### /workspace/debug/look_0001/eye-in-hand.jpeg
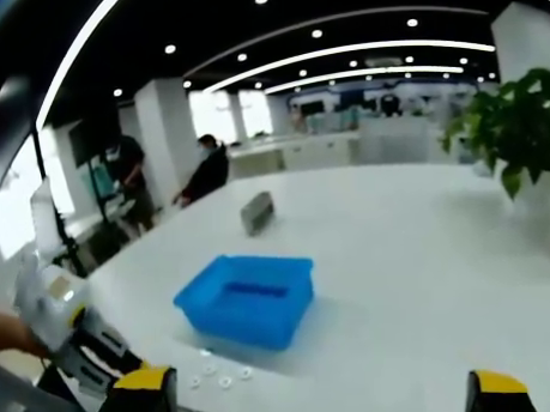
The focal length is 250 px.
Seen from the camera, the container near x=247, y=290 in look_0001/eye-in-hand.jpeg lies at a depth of 1.2 feet.
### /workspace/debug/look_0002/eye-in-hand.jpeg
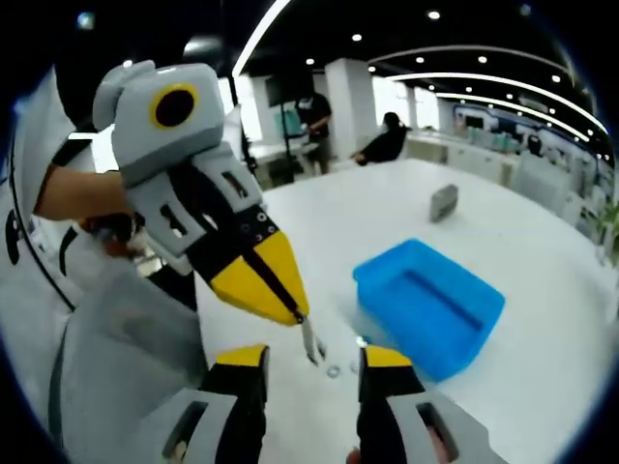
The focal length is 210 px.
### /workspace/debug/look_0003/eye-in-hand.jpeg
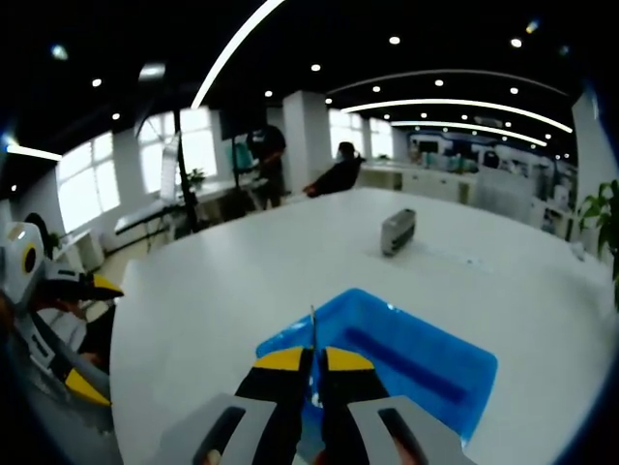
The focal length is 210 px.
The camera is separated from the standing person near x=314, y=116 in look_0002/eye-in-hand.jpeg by 6.4 feet.
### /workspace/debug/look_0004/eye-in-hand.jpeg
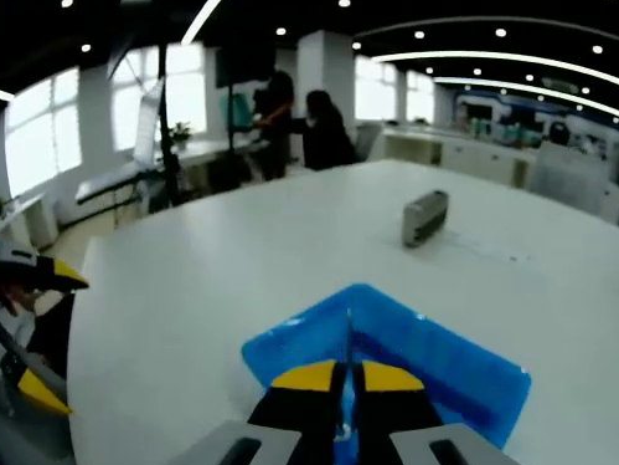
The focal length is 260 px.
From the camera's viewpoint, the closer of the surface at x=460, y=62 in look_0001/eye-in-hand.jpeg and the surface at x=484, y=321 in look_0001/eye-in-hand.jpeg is the surface at x=484, y=321 in look_0001/eye-in-hand.jpeg.
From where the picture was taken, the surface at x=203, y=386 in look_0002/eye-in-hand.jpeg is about 0.2 feet away.
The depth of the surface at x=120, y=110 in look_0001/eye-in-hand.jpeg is 12.1 feet.
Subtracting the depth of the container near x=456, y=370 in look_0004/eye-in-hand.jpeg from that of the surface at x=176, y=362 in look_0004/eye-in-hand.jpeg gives 0.2 feet.
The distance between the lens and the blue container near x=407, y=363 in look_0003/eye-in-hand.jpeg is 0.5 feet.
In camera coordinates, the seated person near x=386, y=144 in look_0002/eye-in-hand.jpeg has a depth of 5.5 feet.
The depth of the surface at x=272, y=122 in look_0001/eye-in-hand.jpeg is 18.0 feet.
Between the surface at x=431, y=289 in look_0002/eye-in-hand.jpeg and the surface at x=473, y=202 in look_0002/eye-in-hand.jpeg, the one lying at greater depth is the surface at x=473, y=202 in look_0002/eye-in-hand.jpeg.
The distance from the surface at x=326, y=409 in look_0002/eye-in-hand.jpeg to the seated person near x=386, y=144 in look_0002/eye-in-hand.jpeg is 6.6 feet.
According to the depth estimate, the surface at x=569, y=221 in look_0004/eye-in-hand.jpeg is 1.4 feet from the camera.
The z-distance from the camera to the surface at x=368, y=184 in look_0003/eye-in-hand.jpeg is 10.1 feet.
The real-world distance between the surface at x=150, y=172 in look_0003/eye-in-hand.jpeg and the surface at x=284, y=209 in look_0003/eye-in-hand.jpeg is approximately 13.3 feet.
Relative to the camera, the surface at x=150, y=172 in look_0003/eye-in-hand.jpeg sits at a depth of 9.8 feet.
